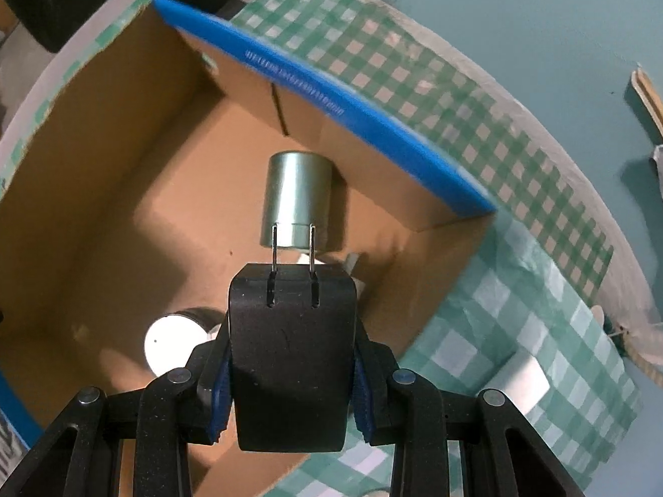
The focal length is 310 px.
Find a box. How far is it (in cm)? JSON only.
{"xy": [105, 197], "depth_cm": 22.9}
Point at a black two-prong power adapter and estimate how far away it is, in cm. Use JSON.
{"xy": [290, 357], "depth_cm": 8.4}
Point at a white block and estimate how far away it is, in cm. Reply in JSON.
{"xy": [518, 380], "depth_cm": 18.4}
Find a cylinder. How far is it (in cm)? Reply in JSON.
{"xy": [298, 200], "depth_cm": 19.1}
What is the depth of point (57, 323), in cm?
23.9
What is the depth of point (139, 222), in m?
0.239
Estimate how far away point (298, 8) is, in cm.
60.0
